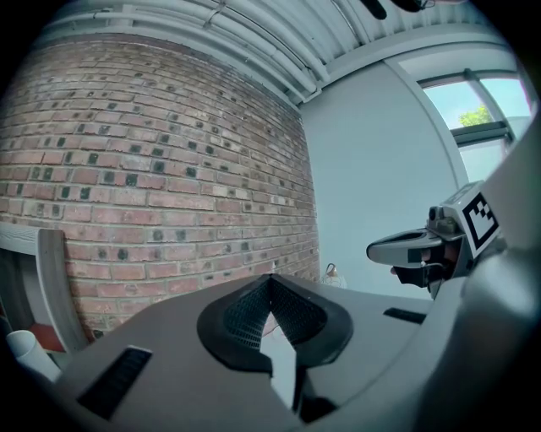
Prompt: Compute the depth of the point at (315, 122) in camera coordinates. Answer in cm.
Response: 102.1 cm

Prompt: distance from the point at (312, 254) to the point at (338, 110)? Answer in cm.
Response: 128.3 cm

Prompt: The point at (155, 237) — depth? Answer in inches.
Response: 12.4 in

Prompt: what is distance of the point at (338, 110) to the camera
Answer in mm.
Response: 870 mm

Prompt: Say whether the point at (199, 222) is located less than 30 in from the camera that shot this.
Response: yep

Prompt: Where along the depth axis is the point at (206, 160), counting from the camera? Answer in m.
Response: 0.458 m

